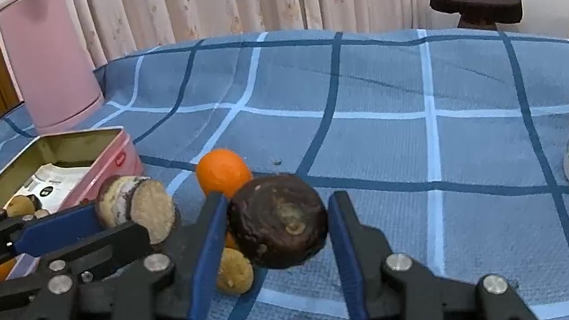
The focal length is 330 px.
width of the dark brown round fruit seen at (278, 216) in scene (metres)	0.04
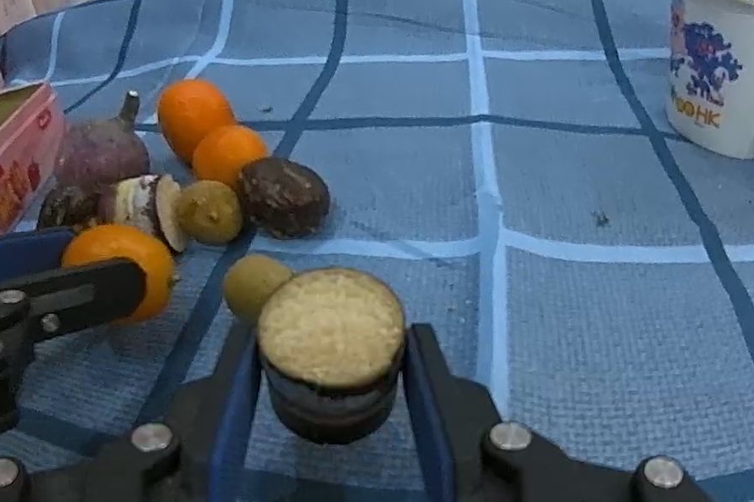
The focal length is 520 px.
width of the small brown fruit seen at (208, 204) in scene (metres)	0.03
